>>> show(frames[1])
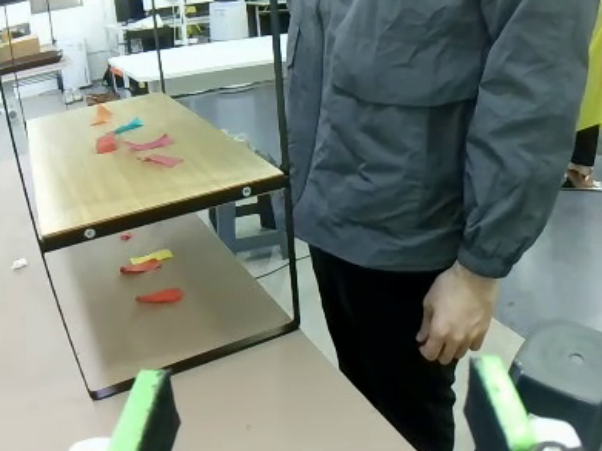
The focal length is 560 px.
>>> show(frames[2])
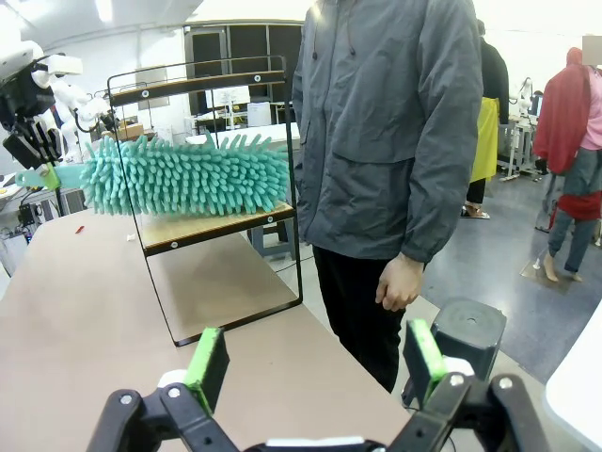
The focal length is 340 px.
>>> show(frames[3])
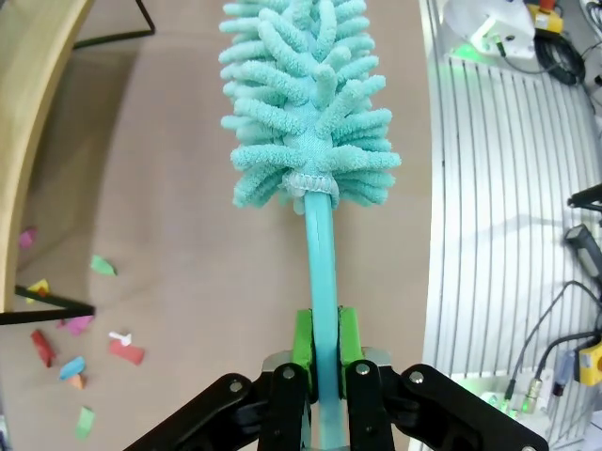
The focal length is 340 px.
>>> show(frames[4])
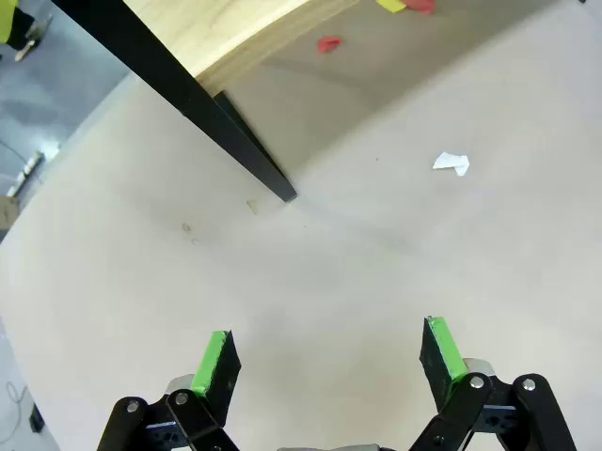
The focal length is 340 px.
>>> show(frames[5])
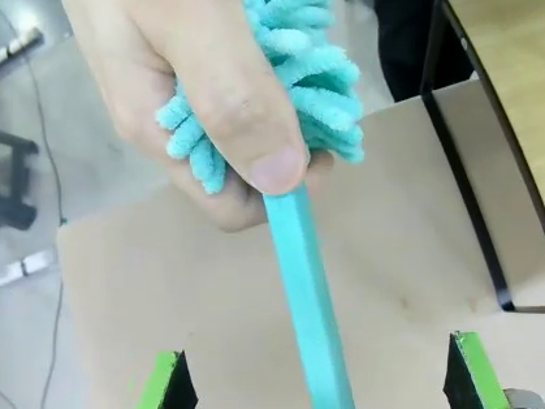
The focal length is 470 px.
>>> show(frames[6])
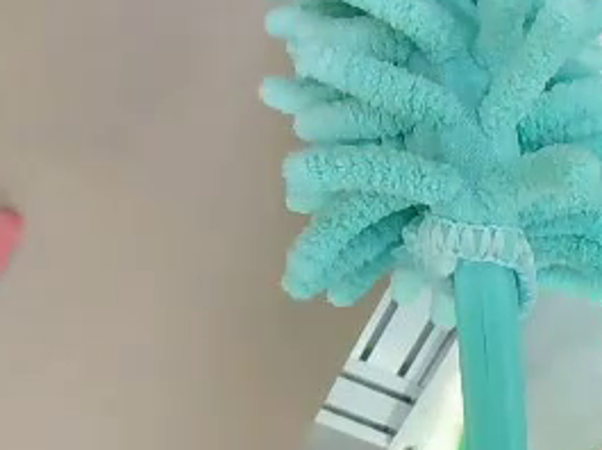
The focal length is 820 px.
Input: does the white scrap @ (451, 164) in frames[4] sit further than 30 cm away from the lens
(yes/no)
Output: no
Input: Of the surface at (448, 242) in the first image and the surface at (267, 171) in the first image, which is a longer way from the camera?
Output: the surface at (448, 242) in the first image
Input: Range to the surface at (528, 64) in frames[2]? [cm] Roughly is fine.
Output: 427 cm
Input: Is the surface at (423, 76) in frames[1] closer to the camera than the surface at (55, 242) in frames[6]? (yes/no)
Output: no
